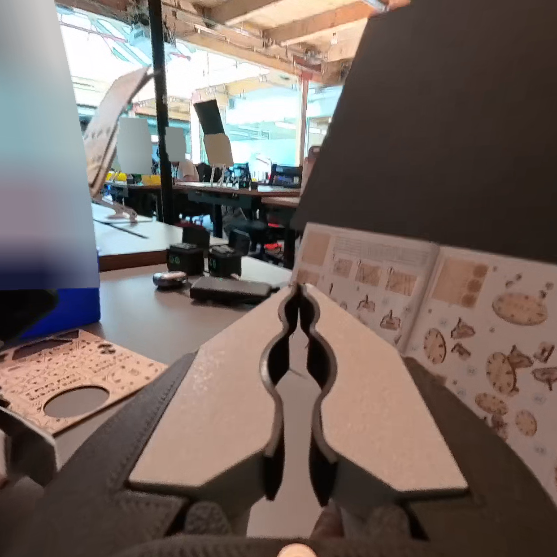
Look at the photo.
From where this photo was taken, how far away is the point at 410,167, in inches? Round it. Maybe 15 inches.
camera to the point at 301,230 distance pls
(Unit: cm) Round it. About 46 centimetres.
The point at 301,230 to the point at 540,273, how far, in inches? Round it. Just about 11 inches.
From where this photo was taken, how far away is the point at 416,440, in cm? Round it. Approximately 7 centimetres.
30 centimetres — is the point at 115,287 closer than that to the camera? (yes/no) No
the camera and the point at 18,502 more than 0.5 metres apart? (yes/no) No
